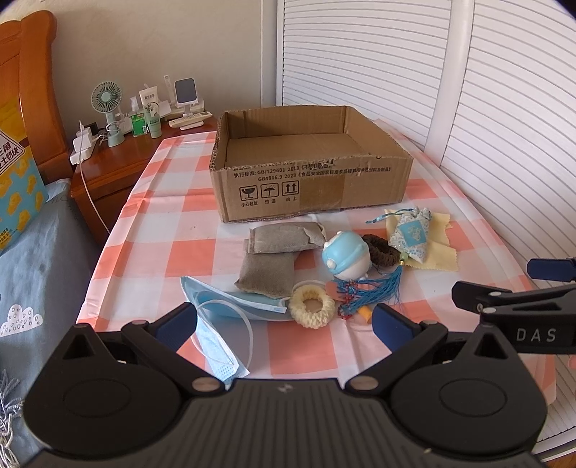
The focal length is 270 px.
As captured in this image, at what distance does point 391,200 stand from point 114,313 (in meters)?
0.374

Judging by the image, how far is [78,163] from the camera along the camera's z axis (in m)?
0.609

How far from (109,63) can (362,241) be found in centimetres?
101.4

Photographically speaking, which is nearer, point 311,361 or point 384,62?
point 311,361

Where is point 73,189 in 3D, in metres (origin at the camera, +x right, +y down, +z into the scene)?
(-0.544, -0.135, 0.522)

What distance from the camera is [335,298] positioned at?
0.251 m

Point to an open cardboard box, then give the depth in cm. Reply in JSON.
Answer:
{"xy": [310, 173], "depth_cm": 30.1}

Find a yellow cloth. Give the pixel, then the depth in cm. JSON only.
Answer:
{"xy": [439, 256], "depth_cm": 28.4}

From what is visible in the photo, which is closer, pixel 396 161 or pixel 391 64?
pixel 396 161

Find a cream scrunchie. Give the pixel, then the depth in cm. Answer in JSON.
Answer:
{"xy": [326, 313], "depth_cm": 22.9}

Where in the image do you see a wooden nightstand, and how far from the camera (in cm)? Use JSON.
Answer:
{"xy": [119, 169], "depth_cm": 57.0}

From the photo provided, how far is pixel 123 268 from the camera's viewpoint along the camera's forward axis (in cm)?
27.8

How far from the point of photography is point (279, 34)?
844mm

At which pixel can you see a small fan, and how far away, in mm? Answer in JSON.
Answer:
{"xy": [106, 99], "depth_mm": 594}

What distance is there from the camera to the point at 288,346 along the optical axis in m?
0.220

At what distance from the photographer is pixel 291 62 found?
0.876 meters

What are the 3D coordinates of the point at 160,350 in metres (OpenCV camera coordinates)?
(-0.039, 0.034, 0.073)

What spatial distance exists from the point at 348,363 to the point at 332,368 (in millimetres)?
14

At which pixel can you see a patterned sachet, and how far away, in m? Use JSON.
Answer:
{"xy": [414, 234], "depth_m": 0.280}

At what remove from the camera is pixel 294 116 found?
486 millimetres

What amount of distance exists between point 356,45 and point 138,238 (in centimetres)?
72.8

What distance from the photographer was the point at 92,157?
0.634 meters
